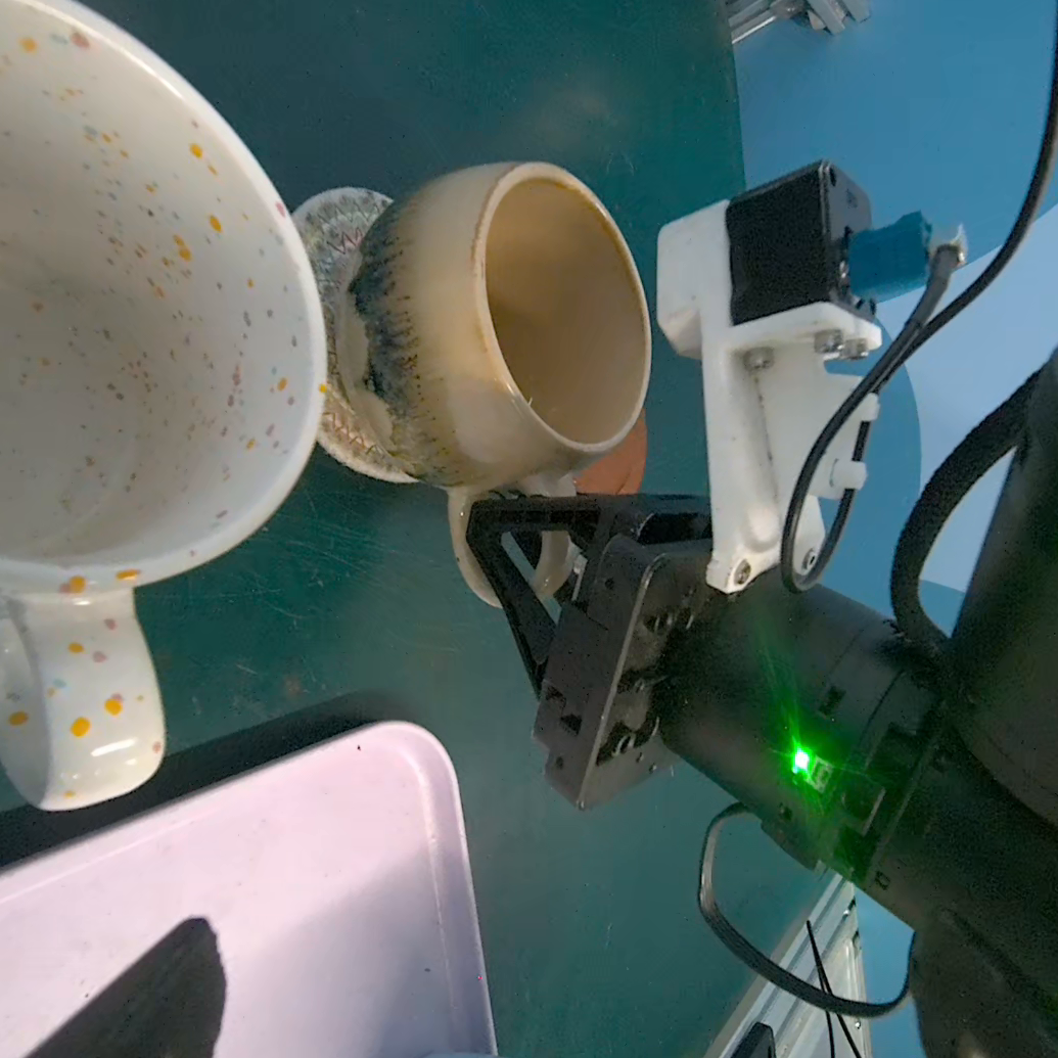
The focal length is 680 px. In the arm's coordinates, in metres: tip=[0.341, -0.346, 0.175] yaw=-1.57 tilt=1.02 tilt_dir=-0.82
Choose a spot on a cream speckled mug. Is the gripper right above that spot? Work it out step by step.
Cream speckled mug: at (489, 331)
Spot straight below the gripper: (121, 800)
Offset right in the image ≈ 0.051 m
Offset up in the image ≈ 0.121 m
Image right, in the arm's axes = (cos(yaw), sin(yaw)) = (cos(-1.57), sin(-1.57)) = (0.001, -1.000)
Image up, in the arm's axes = (-sin(yaw), cos(yaw)) = (1.000, 0.001)
Move = offset right × image right + offset up × image up = 0.051 × (0.001, -1.000) + 0.121 × (1.000, 0.001) = (0.121, -0.051) m
New position = tip + move = (0.341, -0.346) + (0.121, -0.051) = (0.462, -0.397) m
Distance to move = √(0.121² + (-0.051)²) = 0.131 m
Lined up (within 0.02 m)? 0.131 ≥ 0.02, so no
